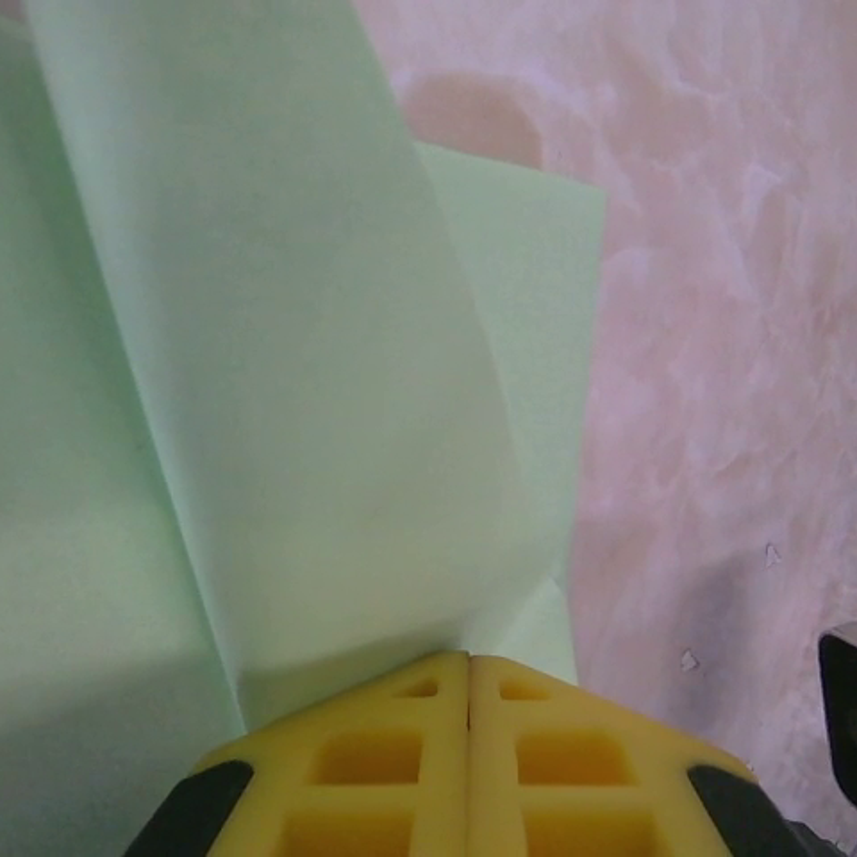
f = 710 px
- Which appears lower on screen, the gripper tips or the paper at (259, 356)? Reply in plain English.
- In the camera image, the gripper tips appear lower than the paper at (259, 356).
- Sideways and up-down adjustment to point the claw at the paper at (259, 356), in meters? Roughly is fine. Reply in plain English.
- That's 0.02 m left and 0.05 m up.
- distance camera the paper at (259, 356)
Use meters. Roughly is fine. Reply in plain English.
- About 0.06 m.
